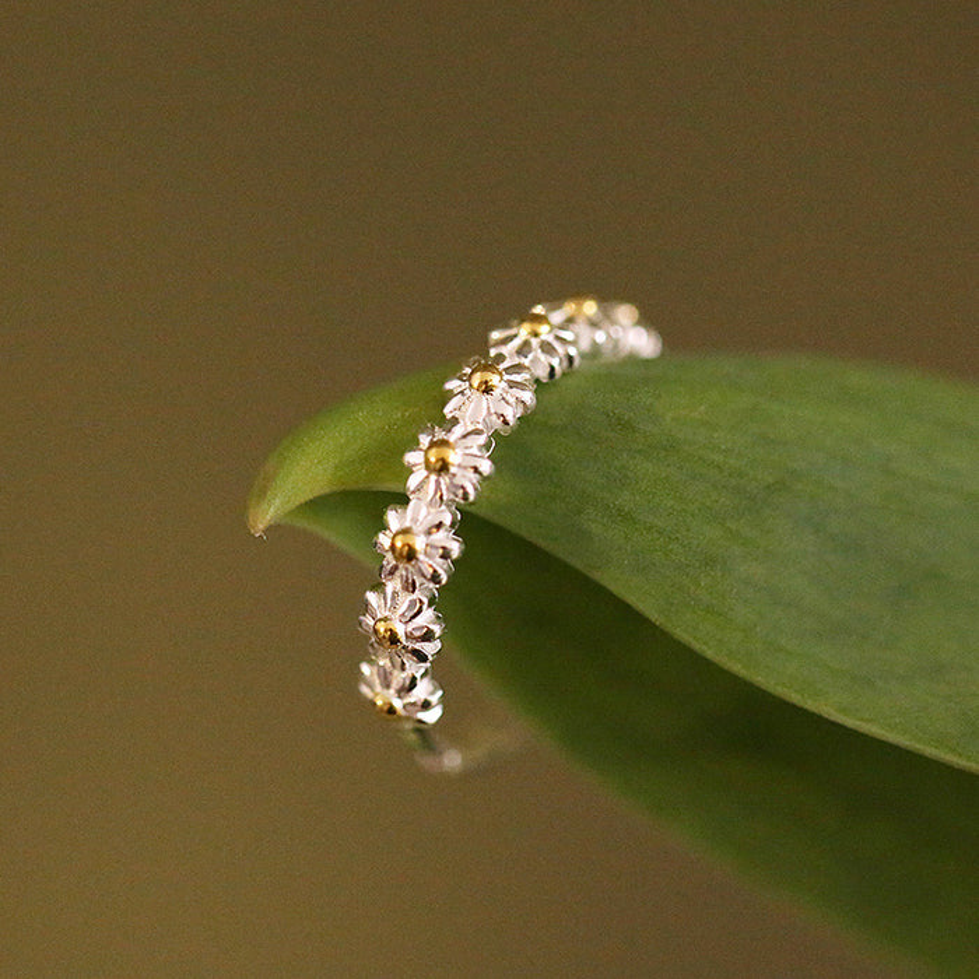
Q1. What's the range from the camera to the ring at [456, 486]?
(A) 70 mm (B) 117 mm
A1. A

